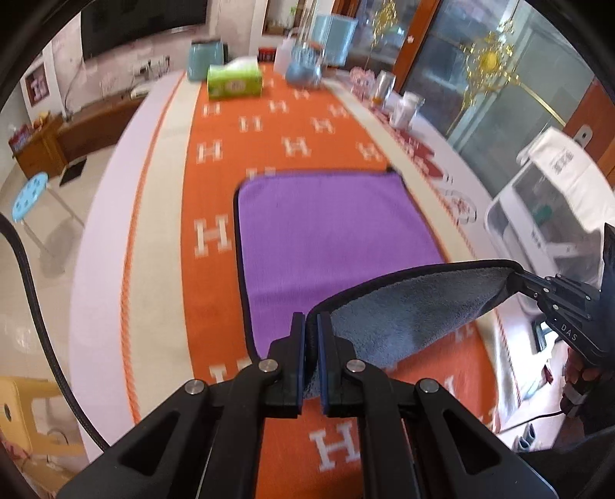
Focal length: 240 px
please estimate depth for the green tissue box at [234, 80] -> The camera is 415 millimeters from the green tissue box at [234, 80].
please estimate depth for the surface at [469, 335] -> The camera is 270 millimeters from the surface at [469, 335].
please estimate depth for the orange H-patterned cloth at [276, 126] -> The camera is 409 millimeters from the orange H-patterned cloth at [276, 126].
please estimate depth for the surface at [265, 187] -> The camera is 316 millimeters from the surface at [265, 187].
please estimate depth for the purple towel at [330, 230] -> The camera is 301 millimeters from the purple towel at [330, 230].
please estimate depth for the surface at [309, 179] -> The camera is 341 millimeters from the surface at [309, 179].
